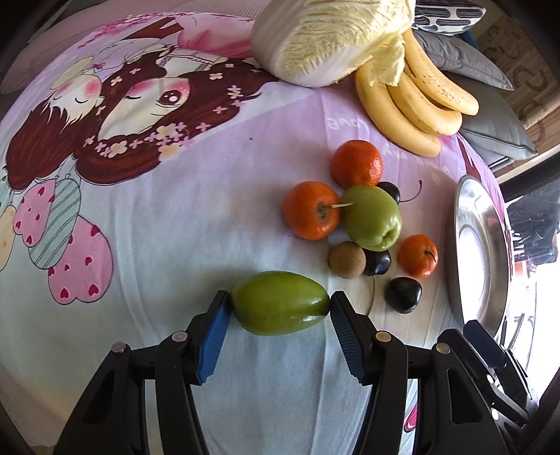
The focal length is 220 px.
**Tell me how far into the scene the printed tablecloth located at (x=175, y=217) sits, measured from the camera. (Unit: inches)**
4.7 in

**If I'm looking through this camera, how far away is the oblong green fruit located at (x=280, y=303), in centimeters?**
9.9 cm

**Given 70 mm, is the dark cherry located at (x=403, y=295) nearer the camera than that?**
no

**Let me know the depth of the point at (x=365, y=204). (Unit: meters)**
0.116 m

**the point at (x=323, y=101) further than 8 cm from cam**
yes

